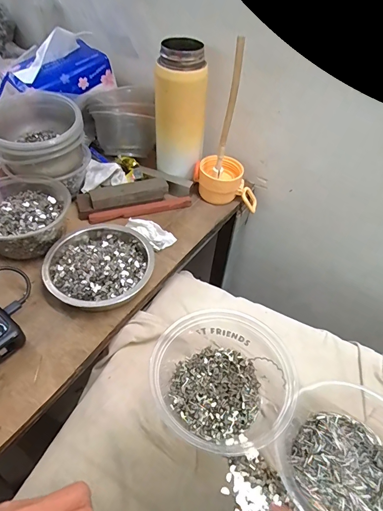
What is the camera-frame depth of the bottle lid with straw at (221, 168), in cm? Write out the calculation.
Edges: (238, 36), (251, 213)
Real size parallel to the image plane ≈ 24.0 cm
Size in the image = sqrt((251 - 238)^2 + (213 - 36)^2) = 177 px
Focal length ≈ 340 px
Distance = focal length * real size / size in the image = 340 * 24.0 / 177 = 46.1 cm
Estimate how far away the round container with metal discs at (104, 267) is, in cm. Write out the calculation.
Edges: (41, 268), (154, 268)
Real size parallel to the image plane ≈ 13.5 cm
Size in the image = 154 - 41 = 113 px
Distance = focal length * real size / size in the image = 340 * 13.5 / 113 = 40.6 cm
